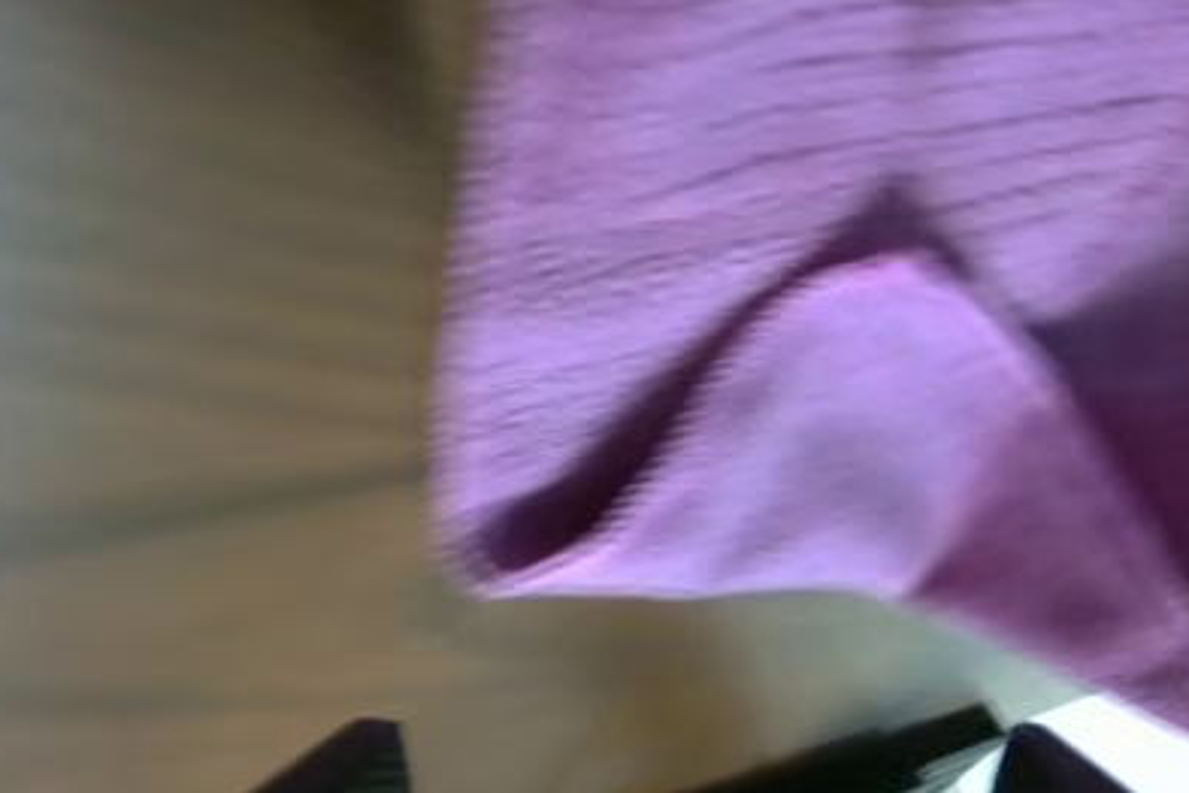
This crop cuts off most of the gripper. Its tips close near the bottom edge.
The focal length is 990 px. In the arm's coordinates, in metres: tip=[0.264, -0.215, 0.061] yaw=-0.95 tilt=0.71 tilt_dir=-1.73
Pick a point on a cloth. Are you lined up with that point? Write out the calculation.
Cloth: pixel (909, 370)
Going straight down, the gripper lands at: (401, 292)
Error right in the picture ≈ 0.083 m
Error up in the picture ≈ -0.047 m
Picture right, in the arm's axes = (cos(yaw), sin(yaw)) = (cos(-0.95), sin(-0.95)) = (0.582, -0.813)
Picture up, in the arm's axes = (-sin(yaw), cos(yaw)) = (0.813, 0.582)
Move = error right × picture right + error up × picture up = 0.083 × (0.582, -0.813) + (-0.047) × (0.813, 0.582) = (0.010, -0.095) m
Goal = tip + move = (0.264, -0.215) + (0.010, -0.095) = (0.274, -0.310) m
Distance to move = √(0.010² + (-0.095)²) = 0.096 m
Lined up (within 0.02 m)? 0.096 ≥ 0.02, so no
